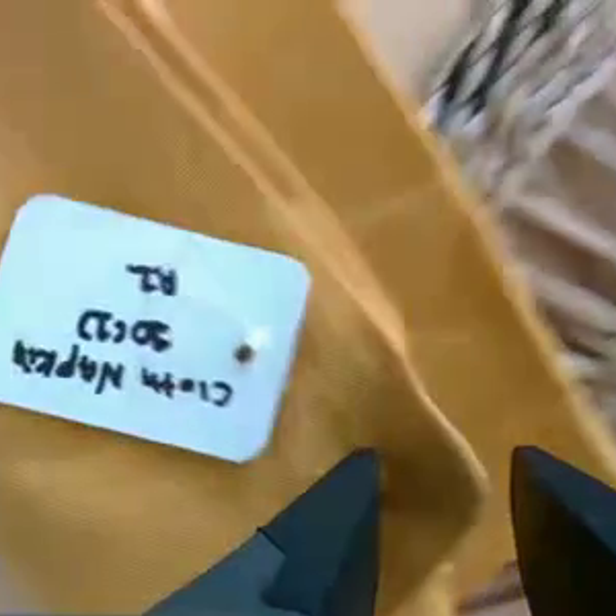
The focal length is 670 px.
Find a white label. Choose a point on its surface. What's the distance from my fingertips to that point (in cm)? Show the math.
Where the fingertips would meet: at (468, 484), depth ~ 10.9 cm
White label: at (165, 387), depth ~ 12.1 cm
Forward = object depth - fingertip depth = 12.1 - 10.9 = 1.2 cm
Right of the fingertips ~ -5.3 cm
Down from the fingertips ~ -1.6 cm
Total distance = sqrt(forward**2 + right**2 + down**2) = sqrt(1.2**2 + (-5.3)**2 + (-1.6)**2) = 5.7 cm
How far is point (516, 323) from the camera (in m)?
0.139
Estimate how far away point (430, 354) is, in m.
0.138
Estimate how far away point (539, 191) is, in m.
0.146
